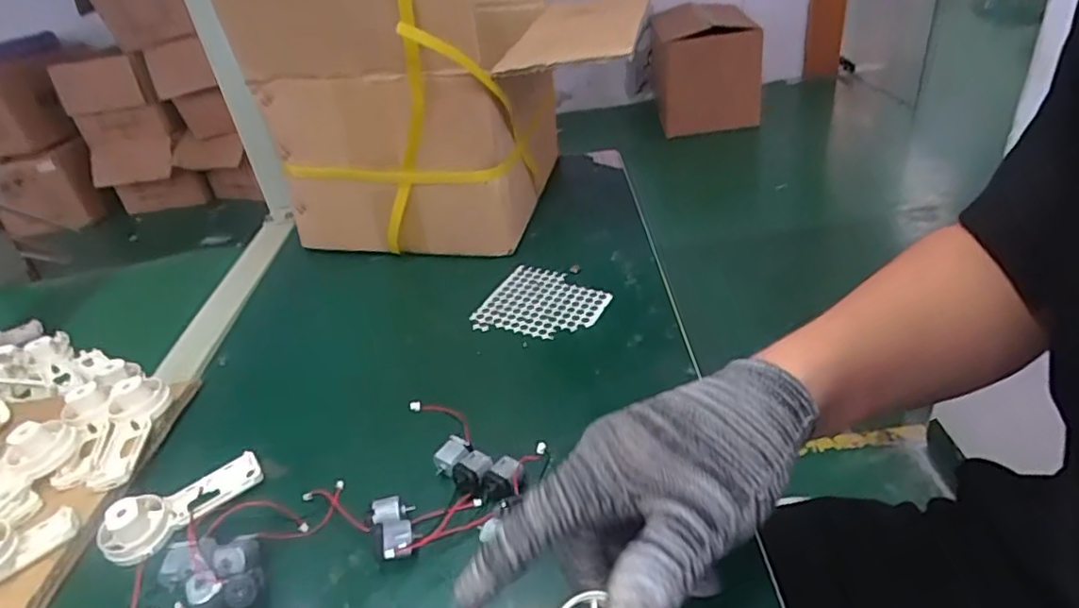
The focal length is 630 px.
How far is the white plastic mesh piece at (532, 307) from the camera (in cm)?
55.5
